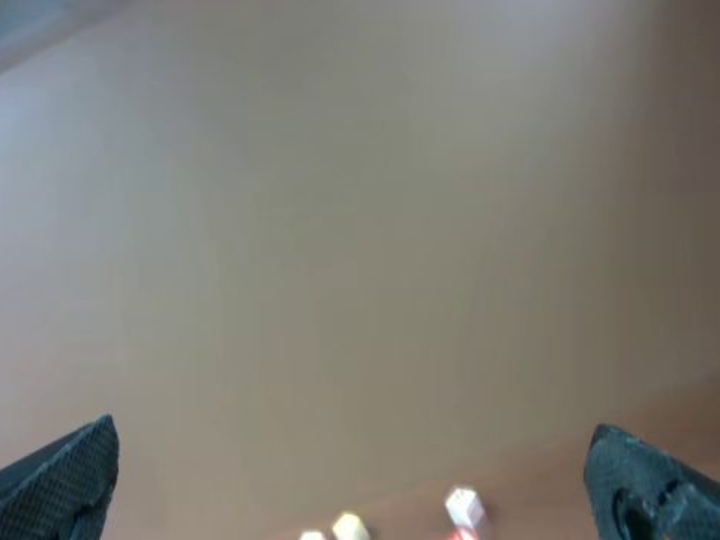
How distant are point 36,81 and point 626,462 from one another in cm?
77.1

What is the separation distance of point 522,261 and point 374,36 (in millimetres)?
332

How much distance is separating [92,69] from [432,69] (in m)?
0.434

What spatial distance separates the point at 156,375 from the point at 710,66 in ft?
2.649

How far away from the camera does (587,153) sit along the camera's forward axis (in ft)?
1.940

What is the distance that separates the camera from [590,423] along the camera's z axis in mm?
652

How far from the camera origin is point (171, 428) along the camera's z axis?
27.71 inches

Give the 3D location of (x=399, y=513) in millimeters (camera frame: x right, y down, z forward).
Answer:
(53, 326, 649)

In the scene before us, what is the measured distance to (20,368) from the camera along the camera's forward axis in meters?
0.704

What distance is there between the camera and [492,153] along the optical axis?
59.8cm

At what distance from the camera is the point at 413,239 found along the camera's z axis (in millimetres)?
624

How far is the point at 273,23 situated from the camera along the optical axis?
58.8 cm

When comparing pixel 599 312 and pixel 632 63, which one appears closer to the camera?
pixel 632 63

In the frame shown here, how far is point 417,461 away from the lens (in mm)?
686

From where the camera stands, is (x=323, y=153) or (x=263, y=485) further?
(x=263, y=485)

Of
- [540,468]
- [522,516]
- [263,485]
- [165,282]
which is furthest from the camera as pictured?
[263,485]

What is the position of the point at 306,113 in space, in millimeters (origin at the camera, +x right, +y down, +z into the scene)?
(-67, -195, 604)

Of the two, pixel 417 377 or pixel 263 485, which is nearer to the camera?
pixel 417 377

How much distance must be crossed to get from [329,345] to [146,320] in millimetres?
259

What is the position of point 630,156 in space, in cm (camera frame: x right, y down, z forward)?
(32.7, -13.7, 58.9)

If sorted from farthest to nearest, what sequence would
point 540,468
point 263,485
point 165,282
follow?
point 263,485
point 165,282
point 540,468

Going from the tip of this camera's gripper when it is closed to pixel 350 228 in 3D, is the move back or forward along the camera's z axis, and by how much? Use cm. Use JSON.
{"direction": "forward", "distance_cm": 53.2}

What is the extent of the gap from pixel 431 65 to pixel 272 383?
1.523 feet

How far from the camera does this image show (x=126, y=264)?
0.660 m

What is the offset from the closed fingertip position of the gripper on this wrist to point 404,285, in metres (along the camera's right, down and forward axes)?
(0.059, -0.014, 0.542)

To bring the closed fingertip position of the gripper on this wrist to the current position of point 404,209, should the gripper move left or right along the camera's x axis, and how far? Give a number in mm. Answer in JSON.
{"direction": "right", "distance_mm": 57}

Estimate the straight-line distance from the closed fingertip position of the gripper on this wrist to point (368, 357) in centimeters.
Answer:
57.2
